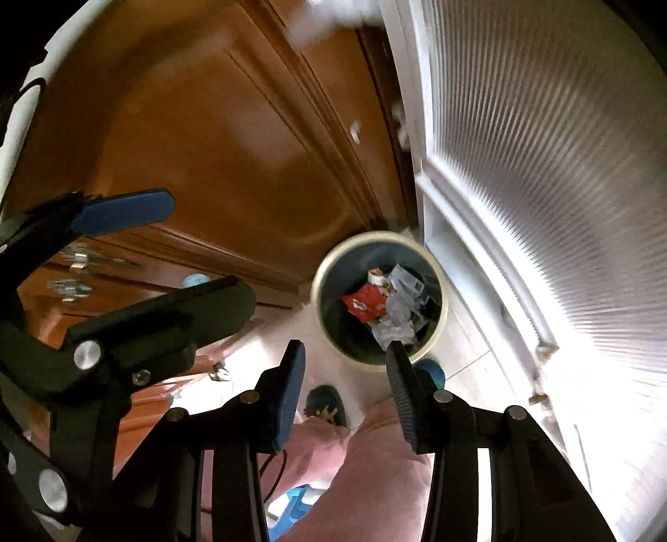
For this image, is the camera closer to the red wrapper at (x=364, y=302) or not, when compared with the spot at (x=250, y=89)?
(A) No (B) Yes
(A)
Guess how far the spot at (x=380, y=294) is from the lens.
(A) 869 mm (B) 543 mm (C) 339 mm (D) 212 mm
(B)
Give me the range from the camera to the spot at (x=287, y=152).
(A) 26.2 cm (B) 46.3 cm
(A)
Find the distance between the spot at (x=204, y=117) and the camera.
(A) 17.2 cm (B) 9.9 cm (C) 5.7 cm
(A)
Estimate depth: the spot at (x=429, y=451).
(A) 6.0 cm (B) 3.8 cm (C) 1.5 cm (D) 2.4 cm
(A)
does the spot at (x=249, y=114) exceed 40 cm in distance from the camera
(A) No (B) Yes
(A)
